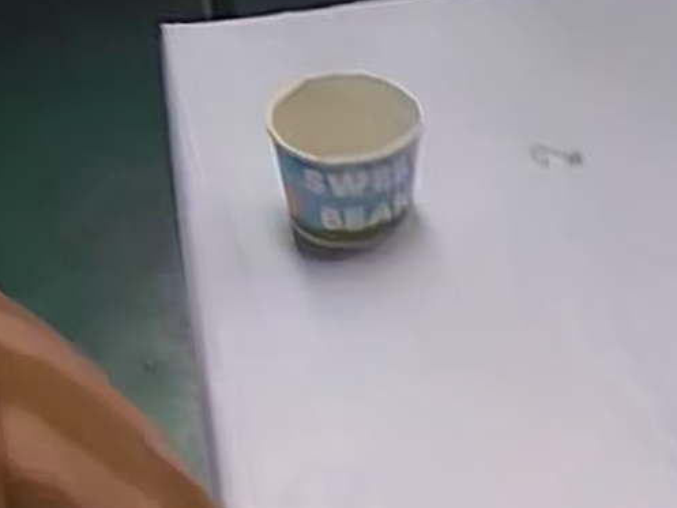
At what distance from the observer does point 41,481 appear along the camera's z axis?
20.3 centimetres

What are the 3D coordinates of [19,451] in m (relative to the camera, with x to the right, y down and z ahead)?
(-0.057, 0.036, 0.201)

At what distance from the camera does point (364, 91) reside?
0.671 metres

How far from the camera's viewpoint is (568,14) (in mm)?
897

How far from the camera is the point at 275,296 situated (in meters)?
0.772

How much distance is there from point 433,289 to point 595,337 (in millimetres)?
132

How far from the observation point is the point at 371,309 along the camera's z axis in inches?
30.18

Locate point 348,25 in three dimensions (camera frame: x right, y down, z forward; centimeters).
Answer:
(0.9, -19.1, 91.0)

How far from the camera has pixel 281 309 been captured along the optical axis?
77.6 centimetres

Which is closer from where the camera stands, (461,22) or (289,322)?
(289,322)

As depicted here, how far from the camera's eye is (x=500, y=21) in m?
0.904

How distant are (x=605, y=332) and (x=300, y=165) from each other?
0.708ft

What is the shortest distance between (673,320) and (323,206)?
0.222m

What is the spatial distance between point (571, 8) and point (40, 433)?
2.527 feet

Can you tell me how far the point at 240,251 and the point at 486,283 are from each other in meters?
0.175

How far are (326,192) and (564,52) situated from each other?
0.332 meters

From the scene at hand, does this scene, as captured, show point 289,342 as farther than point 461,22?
No

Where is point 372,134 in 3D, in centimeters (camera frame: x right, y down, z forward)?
(2.0, -7.0, 63.8)

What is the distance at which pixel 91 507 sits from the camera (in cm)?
21.3

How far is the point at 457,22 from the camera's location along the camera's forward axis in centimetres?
90.7
